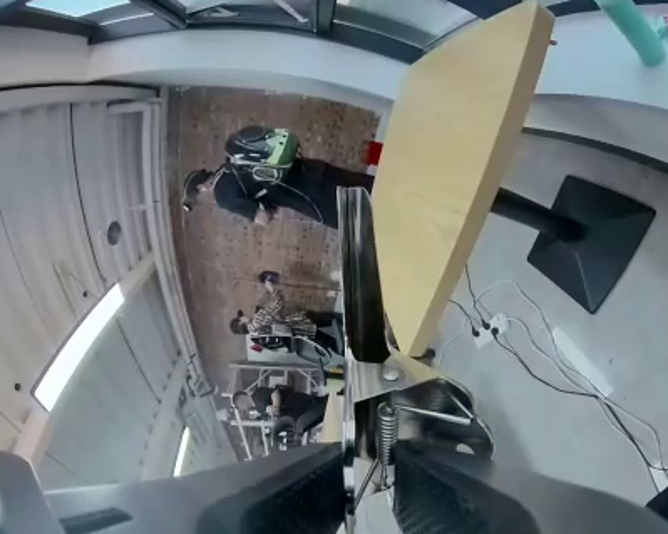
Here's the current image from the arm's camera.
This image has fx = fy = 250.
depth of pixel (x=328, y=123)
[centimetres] 267.9 centimetres
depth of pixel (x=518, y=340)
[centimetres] 91.2 centimetres
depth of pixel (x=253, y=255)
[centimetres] 334.1 centimetres
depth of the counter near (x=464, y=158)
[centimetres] 35.2 centimetres
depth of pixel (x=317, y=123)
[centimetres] 267.5 centimetres
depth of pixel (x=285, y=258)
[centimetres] 338.3 centimetres
